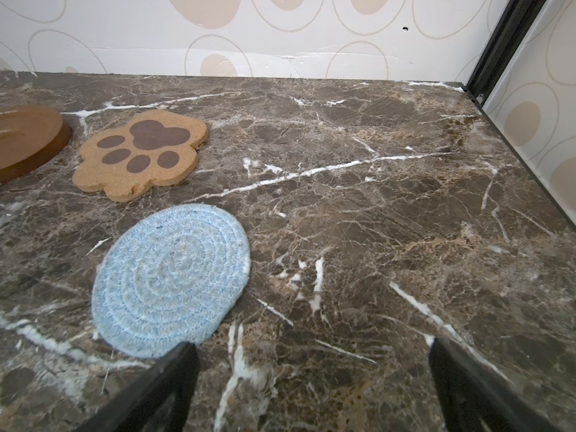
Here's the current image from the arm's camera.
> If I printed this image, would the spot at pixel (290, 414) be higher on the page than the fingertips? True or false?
false
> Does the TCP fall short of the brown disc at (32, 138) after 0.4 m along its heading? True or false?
false
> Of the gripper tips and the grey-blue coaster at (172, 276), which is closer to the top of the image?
the grey-blue coaster at (172, 276)
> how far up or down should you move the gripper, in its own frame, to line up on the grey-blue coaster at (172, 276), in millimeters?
down by 25
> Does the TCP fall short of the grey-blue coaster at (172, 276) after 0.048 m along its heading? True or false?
true
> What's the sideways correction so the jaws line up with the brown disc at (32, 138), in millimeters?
left by 279
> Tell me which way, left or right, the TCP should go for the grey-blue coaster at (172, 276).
left
